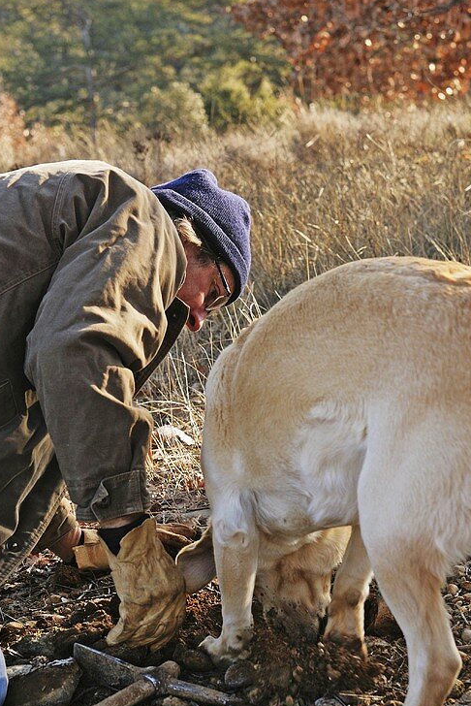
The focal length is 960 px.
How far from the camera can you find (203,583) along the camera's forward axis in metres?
3.03

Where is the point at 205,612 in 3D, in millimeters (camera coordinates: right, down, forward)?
(-99, 871, 3205)

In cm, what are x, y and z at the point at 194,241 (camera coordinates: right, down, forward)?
(-13, -36, 313)

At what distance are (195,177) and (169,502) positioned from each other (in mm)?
1586

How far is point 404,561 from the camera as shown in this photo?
2.15 metres

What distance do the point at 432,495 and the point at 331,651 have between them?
0.85 metres

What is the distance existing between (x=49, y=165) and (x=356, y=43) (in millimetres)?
7483

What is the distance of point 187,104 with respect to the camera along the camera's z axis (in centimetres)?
1894

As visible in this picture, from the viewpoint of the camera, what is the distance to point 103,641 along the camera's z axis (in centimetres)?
304

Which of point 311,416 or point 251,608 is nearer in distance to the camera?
point 311,416

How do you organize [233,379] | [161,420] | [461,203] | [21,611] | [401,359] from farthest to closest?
[461,203], [161,420], [21,611], [233,379], [401,359]

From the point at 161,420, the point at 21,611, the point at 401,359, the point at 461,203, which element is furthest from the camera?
the point at 461,203

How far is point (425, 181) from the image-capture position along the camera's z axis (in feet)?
22.0

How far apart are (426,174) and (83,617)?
185 inches

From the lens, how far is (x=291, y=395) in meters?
2.54

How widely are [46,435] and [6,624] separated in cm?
83

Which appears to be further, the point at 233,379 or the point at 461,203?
the point at 461,203

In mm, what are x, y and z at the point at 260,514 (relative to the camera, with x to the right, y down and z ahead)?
(71, 463, 2748)

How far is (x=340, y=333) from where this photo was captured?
8.03 ft

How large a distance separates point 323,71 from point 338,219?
4.80m

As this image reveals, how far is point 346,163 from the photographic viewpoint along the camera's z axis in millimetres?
7404

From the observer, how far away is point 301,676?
2.68 metres

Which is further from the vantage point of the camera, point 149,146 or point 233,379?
point 149,146
